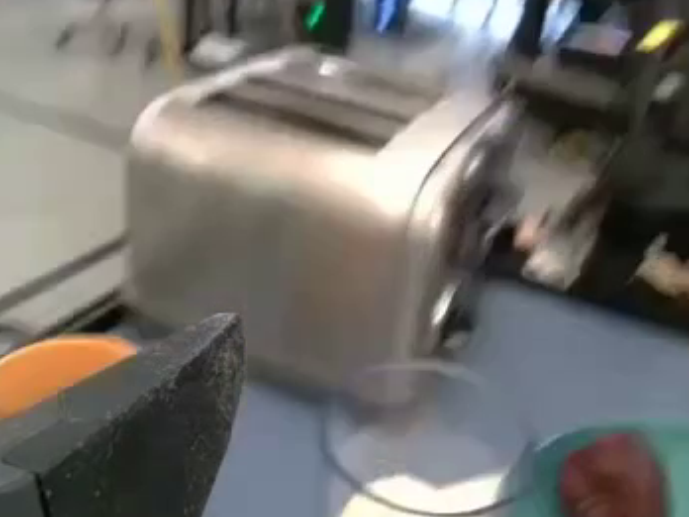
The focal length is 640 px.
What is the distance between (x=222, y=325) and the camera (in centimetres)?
10.0

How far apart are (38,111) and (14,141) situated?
36.2 cm

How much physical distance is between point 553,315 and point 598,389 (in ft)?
0.371

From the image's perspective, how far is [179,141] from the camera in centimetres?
44.3

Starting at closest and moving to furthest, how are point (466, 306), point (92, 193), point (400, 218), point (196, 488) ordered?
point (196, 488) < point (400, 218) < point (466, 306) < point (92, 193)

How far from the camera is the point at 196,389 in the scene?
0.090 m

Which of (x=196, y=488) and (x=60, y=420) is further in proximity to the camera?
(x=196, y=488)

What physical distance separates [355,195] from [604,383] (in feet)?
1.013

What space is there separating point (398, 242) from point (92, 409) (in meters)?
0.328

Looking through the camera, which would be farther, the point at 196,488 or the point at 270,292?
the point at 270,292

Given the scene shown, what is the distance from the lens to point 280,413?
0.470 meters

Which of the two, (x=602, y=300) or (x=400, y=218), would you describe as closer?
(x=400, y=218)

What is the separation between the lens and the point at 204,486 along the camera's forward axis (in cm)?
9.4

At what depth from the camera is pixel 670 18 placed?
532 mm

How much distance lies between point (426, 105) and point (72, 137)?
2.714m

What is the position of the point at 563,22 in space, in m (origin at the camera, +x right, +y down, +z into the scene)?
(0.342, -0.369, 0.960)

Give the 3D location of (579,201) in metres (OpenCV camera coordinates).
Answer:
(0.244, -0.060, 0.643)

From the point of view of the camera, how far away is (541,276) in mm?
679

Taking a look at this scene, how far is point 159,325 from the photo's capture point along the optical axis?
19.79 inches

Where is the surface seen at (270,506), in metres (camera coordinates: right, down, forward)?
(-0.044, 0.151, 0.400)

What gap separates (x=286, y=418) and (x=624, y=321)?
385mm

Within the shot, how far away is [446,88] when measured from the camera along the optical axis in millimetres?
558

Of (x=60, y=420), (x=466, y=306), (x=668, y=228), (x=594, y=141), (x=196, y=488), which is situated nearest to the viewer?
(x=60, y=420)
